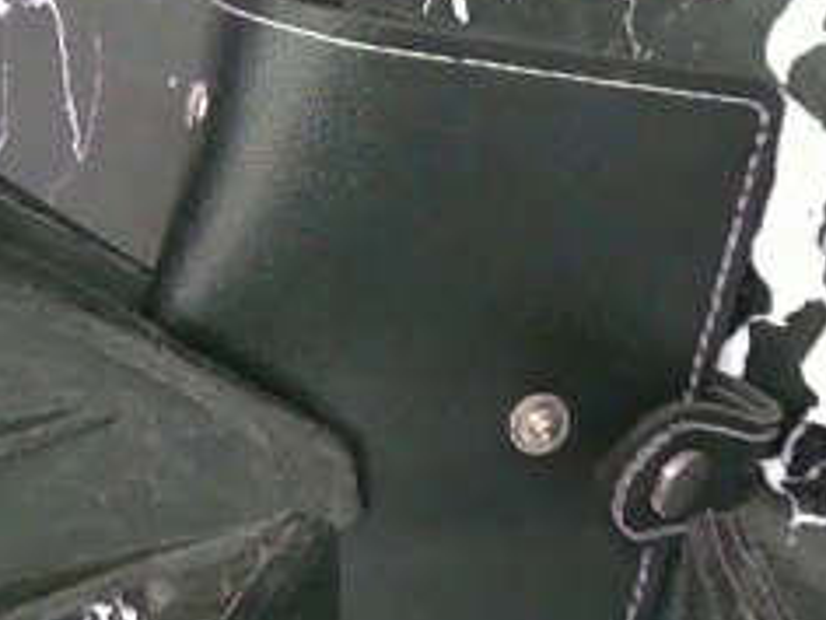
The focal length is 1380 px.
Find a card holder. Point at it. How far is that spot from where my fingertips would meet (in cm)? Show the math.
Where the fingertips would meet: pixel (508, 536), depth ≈ 14.9 cm
Card holder: pixel (467, 243), depth ≈ 17.4 cm
Ahead = object depth - fingertip depth = 17.4 - 14.9 = 2.5 cm
Right of the fingertips ≈ -0.7 cm
Down from the fingertips ≈ -3.4 cm
Straight-line distance = √(ahead² + right² + down²) = √(2.5² + (-0.7)² + (-3.4)²) = 4.3 cm
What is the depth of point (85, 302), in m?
0.161
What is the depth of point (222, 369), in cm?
17.1
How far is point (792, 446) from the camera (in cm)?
20.7
